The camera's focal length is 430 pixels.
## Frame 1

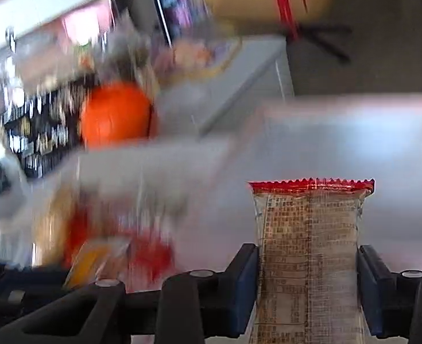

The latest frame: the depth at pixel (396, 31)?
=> Looks like 2091 millimetres.
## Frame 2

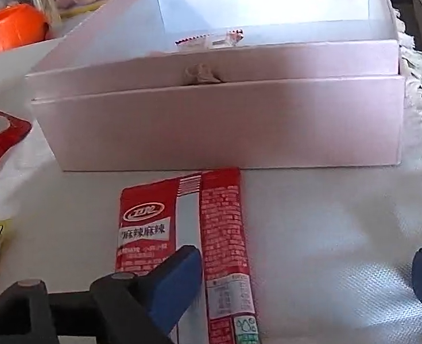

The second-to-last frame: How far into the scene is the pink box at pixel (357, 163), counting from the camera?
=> 395 millimetres.
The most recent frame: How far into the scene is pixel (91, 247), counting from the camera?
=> It's about 202 millimetres away.
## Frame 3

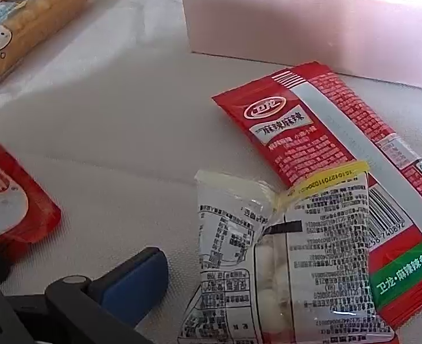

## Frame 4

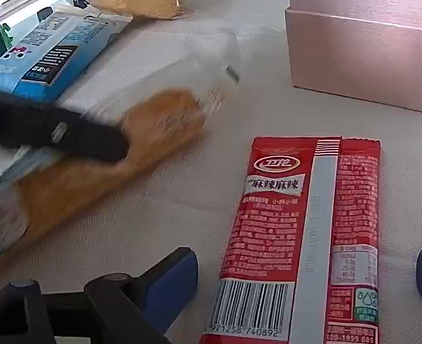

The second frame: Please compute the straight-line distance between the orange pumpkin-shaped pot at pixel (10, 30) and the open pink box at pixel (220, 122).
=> ~578 millimetres
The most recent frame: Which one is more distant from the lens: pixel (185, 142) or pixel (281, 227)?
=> Pixel (185, 142) sits farther back.
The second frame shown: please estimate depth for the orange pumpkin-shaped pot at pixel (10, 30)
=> It's roughly 624 millimetres from the lens.
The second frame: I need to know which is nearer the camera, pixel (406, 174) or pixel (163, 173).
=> Pixel (406, 174) is closer.
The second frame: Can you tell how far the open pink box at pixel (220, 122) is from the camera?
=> Maybe 203 millimetres.
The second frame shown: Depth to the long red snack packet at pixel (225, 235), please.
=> It's about 180 millimetres away.
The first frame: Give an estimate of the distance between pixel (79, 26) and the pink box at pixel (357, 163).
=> I'd say 2222 millimetres.
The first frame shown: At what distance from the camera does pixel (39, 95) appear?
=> It's 834 millimetres away.
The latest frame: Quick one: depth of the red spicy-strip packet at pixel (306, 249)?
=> Around 153 millimetres.
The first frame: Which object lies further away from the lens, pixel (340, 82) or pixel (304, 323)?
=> The more distant is pixel (340, 82).
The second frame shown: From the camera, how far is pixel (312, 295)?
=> Close to 154 millimetres.
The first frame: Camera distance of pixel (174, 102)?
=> It's 997 millimetres away.
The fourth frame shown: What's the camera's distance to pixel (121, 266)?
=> It's about 178 millimetres away.
